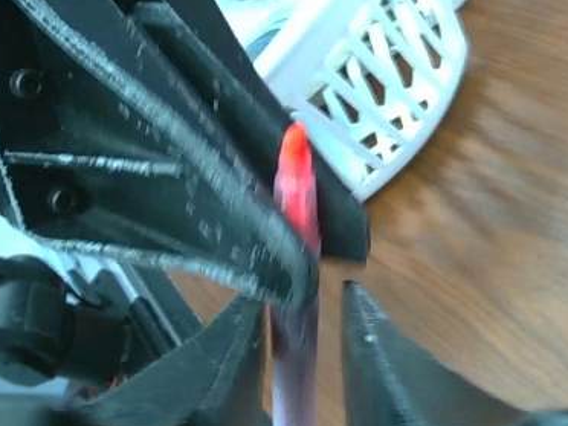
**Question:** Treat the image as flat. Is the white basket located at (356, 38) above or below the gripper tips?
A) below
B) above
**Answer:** B

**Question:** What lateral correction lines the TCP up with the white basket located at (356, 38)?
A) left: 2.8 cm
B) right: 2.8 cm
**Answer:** B

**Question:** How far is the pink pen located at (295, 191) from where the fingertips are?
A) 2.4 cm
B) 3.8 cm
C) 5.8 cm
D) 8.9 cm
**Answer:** B

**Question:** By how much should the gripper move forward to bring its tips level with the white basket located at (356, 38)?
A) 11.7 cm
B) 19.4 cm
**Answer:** B

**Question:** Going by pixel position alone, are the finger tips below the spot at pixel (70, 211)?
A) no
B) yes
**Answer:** B

